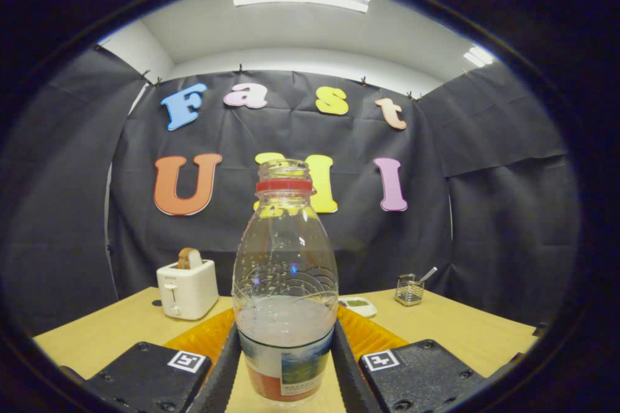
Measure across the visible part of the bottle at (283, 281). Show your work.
True size ~ 5.3 cm
Opposite edges: (233, 281), (337, 281)
Size in pixels = 337 - 233 = 104 px
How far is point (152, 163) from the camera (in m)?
0.75
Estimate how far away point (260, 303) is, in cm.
8.8
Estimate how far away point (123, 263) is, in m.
0.71
